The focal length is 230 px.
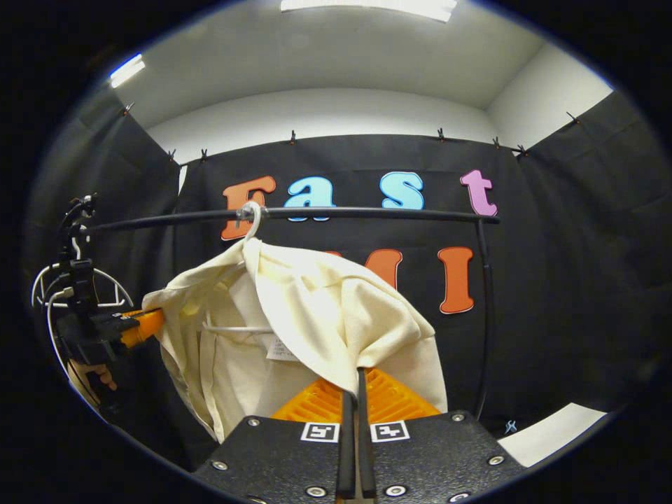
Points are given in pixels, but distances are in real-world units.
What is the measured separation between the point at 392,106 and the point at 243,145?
1.73 metres

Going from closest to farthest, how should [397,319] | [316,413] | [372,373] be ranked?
1. [316,413]
2. [372,373]
3. [397,319]

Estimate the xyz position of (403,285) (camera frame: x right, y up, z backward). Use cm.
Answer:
(27.4, -15.3, -87.1)

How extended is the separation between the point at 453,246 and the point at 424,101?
2445 millimetres

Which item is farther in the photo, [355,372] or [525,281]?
[525,281]

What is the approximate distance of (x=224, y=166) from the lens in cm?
107.5

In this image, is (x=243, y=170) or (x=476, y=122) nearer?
(x=243, y=170)

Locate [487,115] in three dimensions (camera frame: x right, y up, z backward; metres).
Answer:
(2.111, 2.269, -2.056)

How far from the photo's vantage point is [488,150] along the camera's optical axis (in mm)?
1093

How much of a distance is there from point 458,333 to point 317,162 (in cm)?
116.1

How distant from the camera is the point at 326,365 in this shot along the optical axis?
0.12 m

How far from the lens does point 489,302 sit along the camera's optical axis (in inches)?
14.13

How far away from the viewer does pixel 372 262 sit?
0.89 metres

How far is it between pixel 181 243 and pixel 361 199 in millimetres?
988

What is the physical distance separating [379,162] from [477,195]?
0.56 m

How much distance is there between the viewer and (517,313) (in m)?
0.82

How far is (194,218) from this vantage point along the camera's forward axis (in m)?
0.31

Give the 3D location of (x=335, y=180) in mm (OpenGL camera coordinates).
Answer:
(-5, 396, -1040)

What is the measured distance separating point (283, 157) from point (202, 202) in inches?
20.77

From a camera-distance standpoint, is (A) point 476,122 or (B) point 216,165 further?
(A) point 476,122

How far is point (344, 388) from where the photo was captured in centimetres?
10.0

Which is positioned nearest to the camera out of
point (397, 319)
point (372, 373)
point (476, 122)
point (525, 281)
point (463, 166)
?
point (372, 373)

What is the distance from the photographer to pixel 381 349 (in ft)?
0.44
